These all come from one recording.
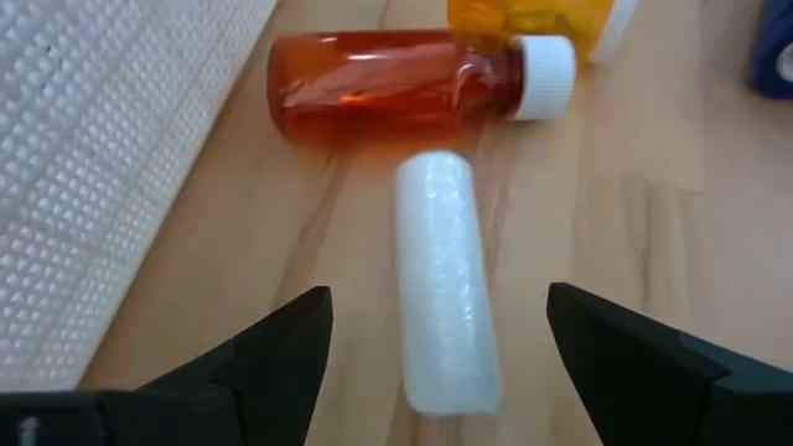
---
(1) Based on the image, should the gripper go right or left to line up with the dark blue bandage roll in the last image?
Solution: right
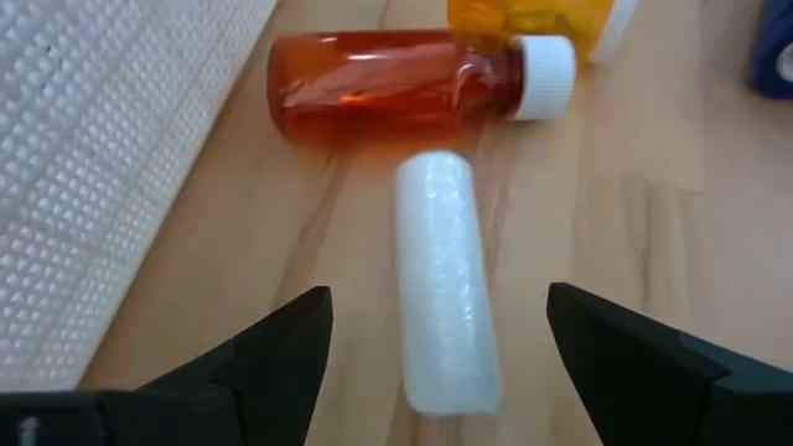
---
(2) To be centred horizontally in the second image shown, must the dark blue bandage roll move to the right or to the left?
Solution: left
